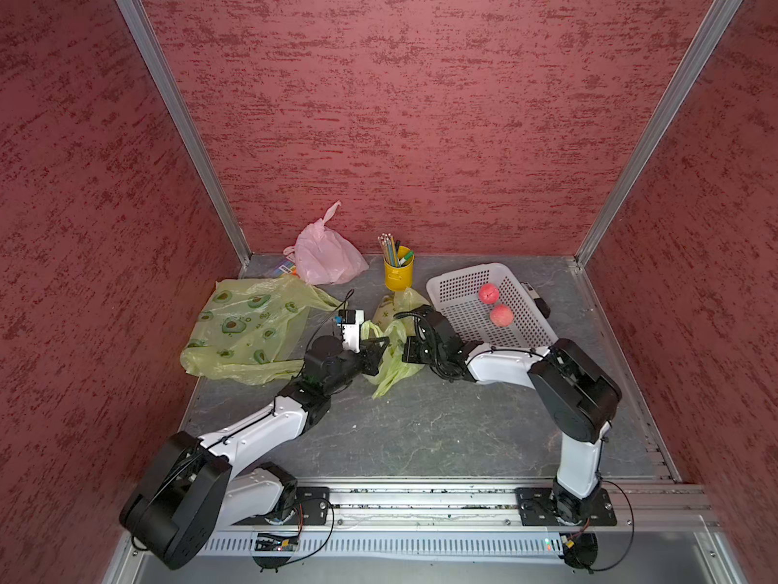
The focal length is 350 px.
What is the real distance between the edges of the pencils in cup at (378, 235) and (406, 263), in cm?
13.6
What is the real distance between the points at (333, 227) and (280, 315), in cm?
34.3
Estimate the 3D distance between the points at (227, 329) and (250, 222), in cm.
37.5
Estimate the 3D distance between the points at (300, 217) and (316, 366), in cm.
65.7
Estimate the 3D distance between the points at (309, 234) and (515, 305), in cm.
65.9
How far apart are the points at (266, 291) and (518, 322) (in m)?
0.751
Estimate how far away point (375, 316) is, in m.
0.975
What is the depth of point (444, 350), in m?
0.751
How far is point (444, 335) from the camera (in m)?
0.754
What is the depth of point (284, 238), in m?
1.213
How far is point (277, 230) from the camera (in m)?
1.191
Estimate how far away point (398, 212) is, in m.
1.117
